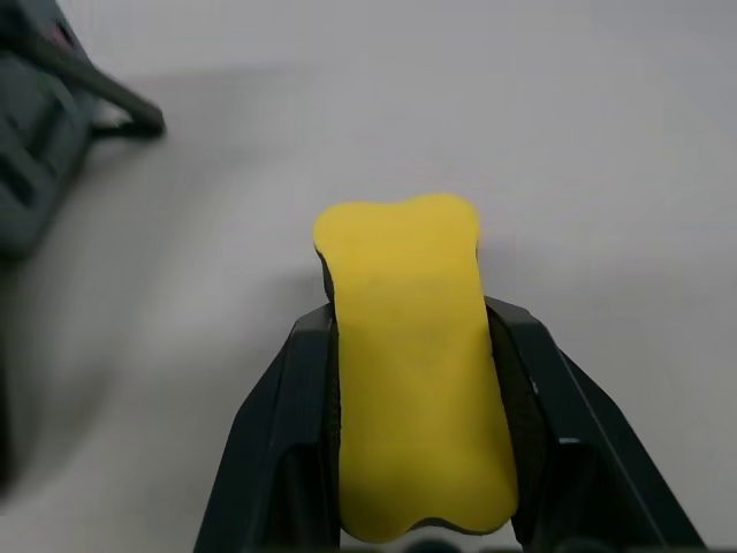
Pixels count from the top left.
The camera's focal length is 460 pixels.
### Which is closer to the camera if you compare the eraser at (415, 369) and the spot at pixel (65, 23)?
eraser at (415, 369)

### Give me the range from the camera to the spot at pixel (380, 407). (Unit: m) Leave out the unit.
0.080

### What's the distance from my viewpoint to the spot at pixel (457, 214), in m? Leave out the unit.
0.104

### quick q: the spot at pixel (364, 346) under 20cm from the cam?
yes

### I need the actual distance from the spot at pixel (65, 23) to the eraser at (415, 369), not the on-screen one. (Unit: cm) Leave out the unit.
16.4

